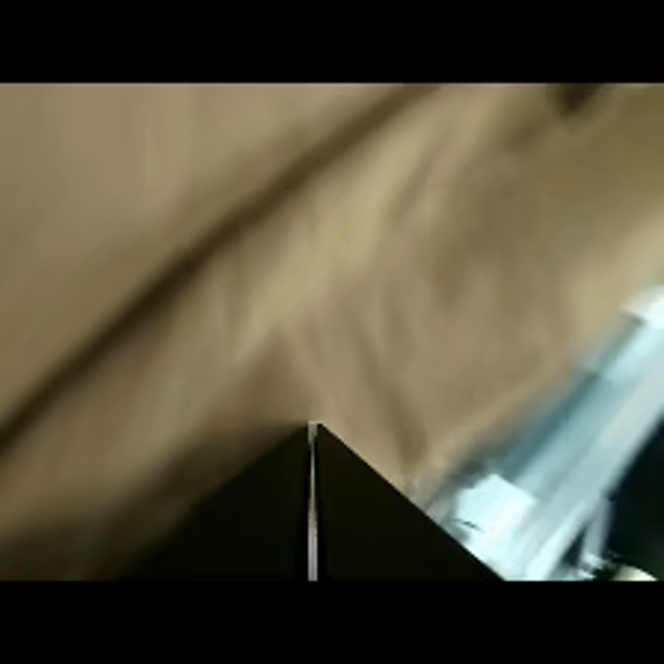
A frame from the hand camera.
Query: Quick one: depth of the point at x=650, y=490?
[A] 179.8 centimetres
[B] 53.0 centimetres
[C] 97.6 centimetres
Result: [B]
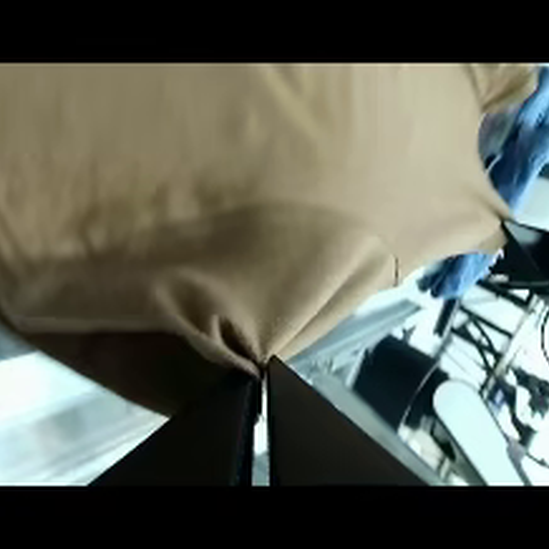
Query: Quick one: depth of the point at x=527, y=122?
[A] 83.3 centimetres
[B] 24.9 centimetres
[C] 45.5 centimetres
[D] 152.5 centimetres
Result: [A]
